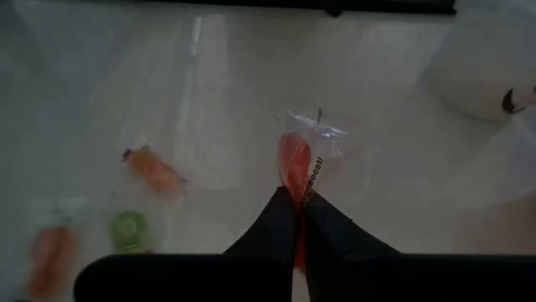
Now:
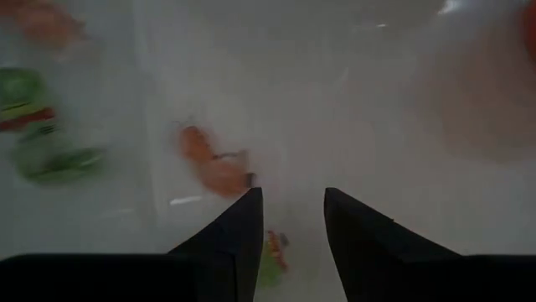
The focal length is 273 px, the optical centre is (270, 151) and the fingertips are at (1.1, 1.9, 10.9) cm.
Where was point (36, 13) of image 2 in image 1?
[161, 174]
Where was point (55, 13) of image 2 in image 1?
[171, 172]
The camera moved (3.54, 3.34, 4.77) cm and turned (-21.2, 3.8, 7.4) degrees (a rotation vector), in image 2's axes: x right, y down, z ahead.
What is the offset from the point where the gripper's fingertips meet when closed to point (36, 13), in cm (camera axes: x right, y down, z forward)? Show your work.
Match in image 1: (161, 174)
Lens distortion: small
Without the rotation = (161, 174) rotated by (21.2, -3.8, -7.4) degrees = (133, 86)
Parallax in x = 133 - 36 = 97 px
Pixels from centre = 133 - 270 = -137 px
Depth = (focal length × move right - pixels from centre × move ahead) / parallax = (273 × 3.54 - (-137) × 4.77) / 97 = (966.42 - (-653.49)) / 97 = 1619.91 / 97 = 16.7 cm
Right of the camera ≈ -14.6 cm
Down from the camera ≈ -8.5 cm
From the fingertips = (right, down, depth) - fingertips = (-14.6, -8.5, 16.7) - (1.1, 1.9, 10.9) = (-15.7, -10.4, 5.8) cm
Between the fingers? no
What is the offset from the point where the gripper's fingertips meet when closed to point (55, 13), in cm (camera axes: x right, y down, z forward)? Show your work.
Match in image 1: (171, 172)
Lens distortion: small
Without the rotation = (171, 172) rotated by (21.2, -3.8, -7.4) degrees = (143, 83)
Parallax in x = 143 - 55 = 88 px
Pixels from centre = 143 - 270 = -127 px
Depth = (focal length × move right - pixels from centre × move ahead) / parallax = (273 × 3.54 - (-127) × 4.77) / 88 = (966.42 - (-605.79)) / 88 = 1572.21 / 88 = 17.9 cm
Right of the camera ≈ -14.4 cm
Down from the camera ≈ -9.3 cm
From the fingertips = (right, down, depth) - fingertips = (-14.4, -9.3, 17.9) - (1.1, 1.9, 10.9) = (-15.5, -11.2, 7.0) cm
Between the fingers? no
